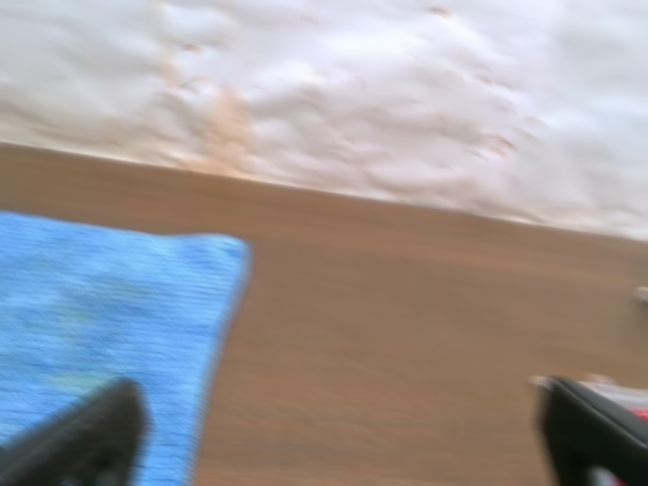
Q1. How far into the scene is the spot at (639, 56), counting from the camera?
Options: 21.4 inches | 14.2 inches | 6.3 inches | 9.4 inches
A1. 21.4 inches

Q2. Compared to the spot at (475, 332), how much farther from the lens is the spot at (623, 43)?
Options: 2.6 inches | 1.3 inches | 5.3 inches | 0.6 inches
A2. 5.3 inches

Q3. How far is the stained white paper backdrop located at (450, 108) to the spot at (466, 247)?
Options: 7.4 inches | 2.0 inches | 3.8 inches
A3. 7.4 inches

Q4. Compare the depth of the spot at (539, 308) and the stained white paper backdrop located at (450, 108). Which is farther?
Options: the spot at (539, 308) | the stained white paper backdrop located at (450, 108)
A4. the stained white paper backdrop located at (450, 108)

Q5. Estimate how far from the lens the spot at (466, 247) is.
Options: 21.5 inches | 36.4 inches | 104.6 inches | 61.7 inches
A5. 21.5 inches

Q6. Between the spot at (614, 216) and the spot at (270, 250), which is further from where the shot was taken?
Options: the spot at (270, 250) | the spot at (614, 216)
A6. the spot at (614, 216)

